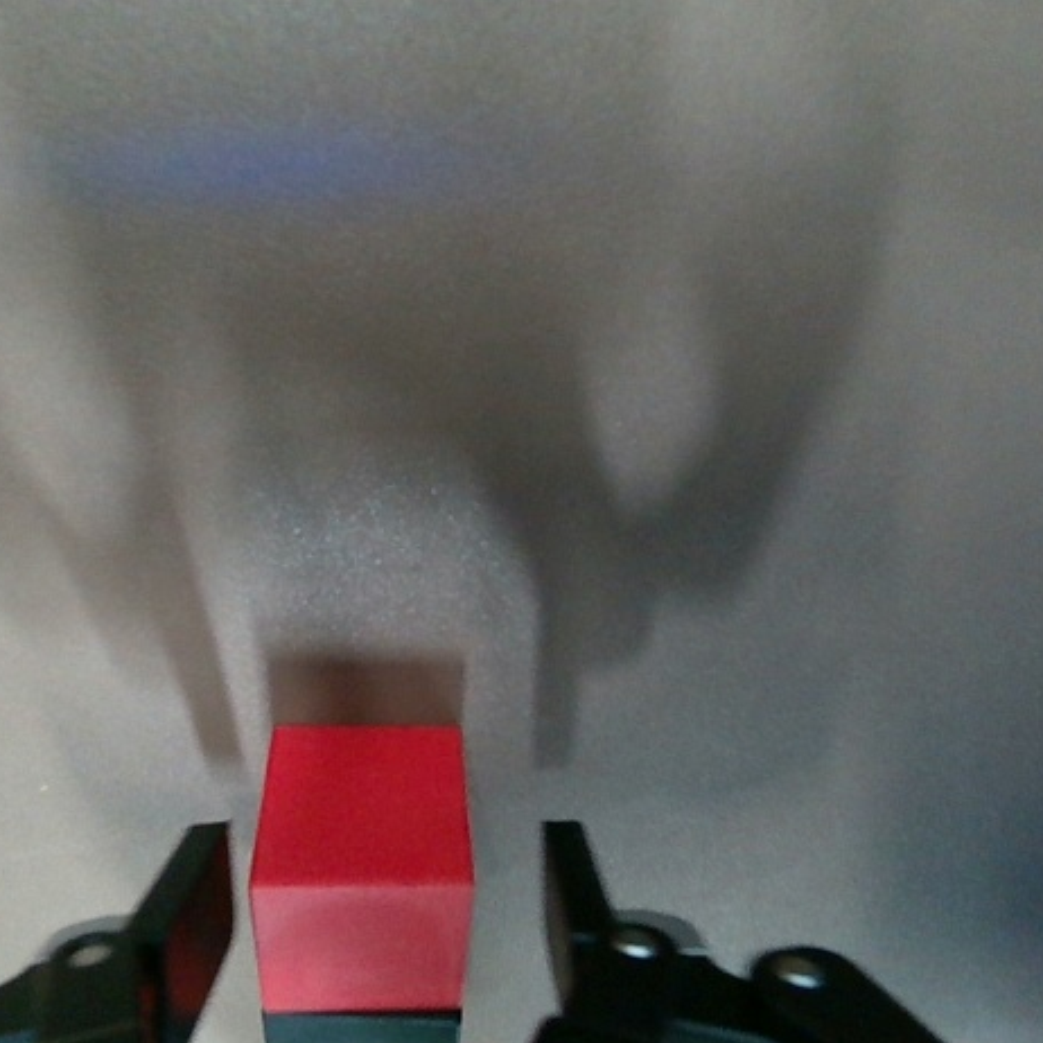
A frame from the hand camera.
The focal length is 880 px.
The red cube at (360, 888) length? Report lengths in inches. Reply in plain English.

The longest measurement of the red cube at (360, 888) is around 1.9 inches.

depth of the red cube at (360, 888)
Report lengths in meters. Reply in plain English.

From the lens, the red cube at (360, 888) is about 0.131 meters away.

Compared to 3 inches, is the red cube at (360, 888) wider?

No

